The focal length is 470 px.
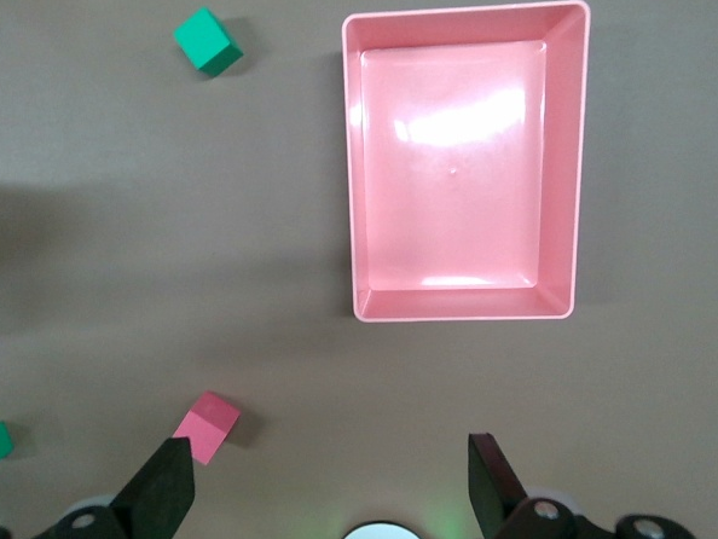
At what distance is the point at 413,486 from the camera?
686 mm

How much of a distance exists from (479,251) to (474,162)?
11.3 cm

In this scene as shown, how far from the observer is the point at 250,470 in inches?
27.70

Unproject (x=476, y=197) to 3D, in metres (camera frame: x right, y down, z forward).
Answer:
(0.148, -0.090, 0.587)

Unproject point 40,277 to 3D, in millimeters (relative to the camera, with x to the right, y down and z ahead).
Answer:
(-452, 11, 661)

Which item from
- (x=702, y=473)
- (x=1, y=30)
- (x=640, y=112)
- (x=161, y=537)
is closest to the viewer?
(x=161, y=537)

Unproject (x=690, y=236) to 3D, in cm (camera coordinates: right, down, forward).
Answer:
(41.2, -4.1, 57.2)

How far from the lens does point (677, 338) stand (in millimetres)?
603

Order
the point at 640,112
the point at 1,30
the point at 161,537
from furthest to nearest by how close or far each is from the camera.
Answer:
the point at 1,30, the point at 640,112, the point at 161,537

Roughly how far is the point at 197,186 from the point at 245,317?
0.19m

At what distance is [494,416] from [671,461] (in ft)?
0.83

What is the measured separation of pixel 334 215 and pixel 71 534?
1.718 feet

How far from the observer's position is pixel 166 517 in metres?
0.13

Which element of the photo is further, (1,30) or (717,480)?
(717,480)

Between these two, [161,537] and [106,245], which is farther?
[106,245]

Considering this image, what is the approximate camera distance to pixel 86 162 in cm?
61.7

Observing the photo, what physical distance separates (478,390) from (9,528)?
0.80 meters

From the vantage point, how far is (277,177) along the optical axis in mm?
601

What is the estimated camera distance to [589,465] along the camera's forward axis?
65.4cm

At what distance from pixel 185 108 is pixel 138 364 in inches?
14.48

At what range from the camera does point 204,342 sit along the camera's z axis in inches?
26.05

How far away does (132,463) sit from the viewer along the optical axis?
71.9 cm

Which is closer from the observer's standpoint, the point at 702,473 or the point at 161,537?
the point at 161,537
